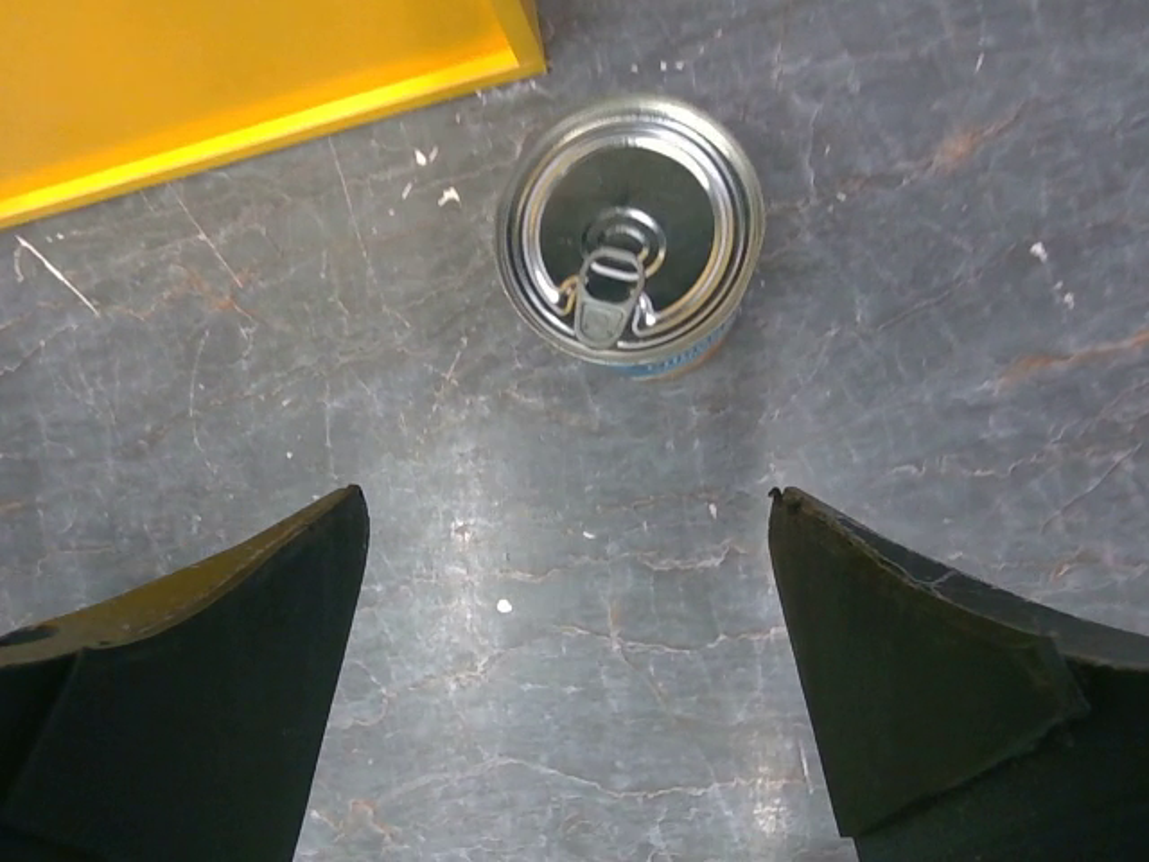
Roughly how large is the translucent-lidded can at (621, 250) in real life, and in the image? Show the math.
Actual size ≈ 8.4 cm
Endpoints: (576, 354), (685, 104)
Size in the image = √((685 - 576)² + (354 - 104)²) = 273 px
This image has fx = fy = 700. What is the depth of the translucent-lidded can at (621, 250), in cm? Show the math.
Depth = focal length × actual size / size in the image = 700 × 8.4 / 273 = 21.5 cm
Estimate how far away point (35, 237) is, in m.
0.388
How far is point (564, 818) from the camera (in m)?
0.339
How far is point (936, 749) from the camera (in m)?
0.083
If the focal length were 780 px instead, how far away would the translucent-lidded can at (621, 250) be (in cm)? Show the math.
Depth = focal length × actual size / size in the image = 780 × 8.4 / 273 = 24.0 cm
